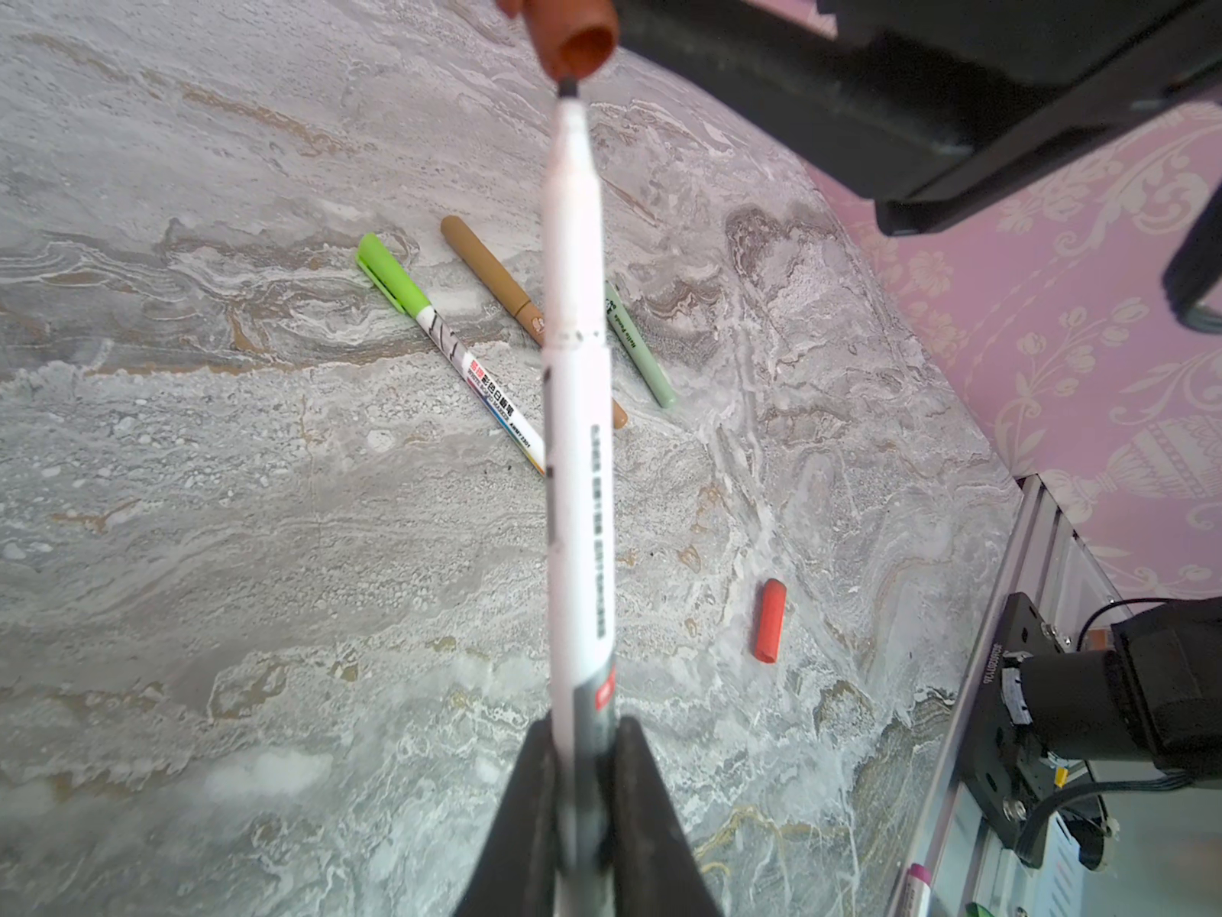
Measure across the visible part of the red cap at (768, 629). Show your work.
Real size ≈ 4.3 cm
Endpoints: (765, 662), (774, 578)
Apparent size = √((774 − 765)² + (662 − 578)²) = 84 px
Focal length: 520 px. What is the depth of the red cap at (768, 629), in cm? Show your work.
Distance from the camera = focal length × real size / apparent size = 520 × 4.3 / 84 = 26.6 cm
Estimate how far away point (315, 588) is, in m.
0.185
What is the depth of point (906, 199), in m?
0.093
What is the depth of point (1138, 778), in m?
0.340
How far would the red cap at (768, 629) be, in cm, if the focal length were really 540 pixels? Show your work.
Distance from the camera = focal length × real size / apparent size = 540 × 4.3 / 84 = 27.6 cm
